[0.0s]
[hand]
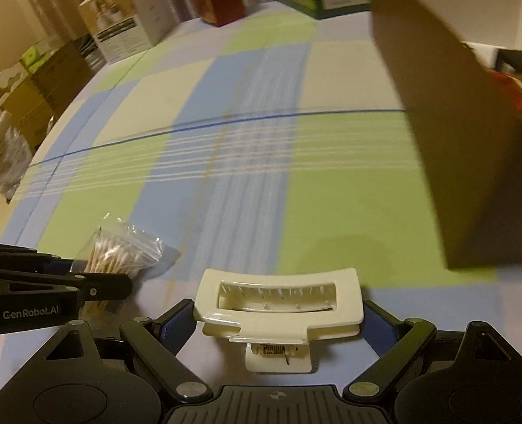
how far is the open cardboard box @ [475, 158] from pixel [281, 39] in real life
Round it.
0.38 m.
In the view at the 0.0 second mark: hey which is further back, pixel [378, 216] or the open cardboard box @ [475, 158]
Pixel [378, 216].
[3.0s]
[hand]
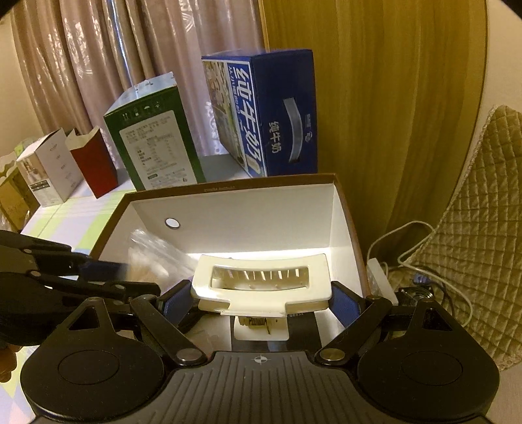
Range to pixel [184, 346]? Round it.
0.06 m.
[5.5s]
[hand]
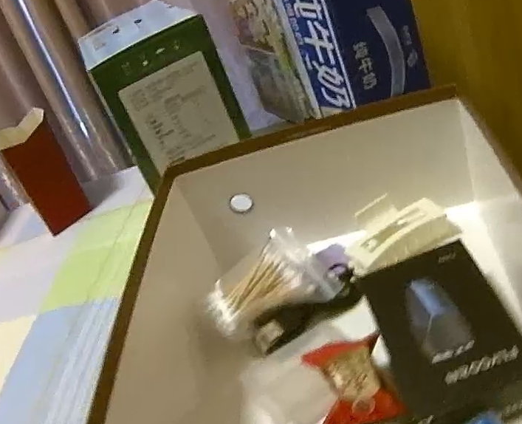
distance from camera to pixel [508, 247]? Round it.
0.35 m.
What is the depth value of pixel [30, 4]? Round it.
1.39 m.
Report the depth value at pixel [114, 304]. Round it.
0.54 m.
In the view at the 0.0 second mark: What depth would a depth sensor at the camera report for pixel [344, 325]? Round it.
0.11 m.
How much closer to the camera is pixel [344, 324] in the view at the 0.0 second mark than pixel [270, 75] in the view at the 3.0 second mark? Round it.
0.14 m.
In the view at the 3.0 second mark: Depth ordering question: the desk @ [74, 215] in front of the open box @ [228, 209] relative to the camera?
No.
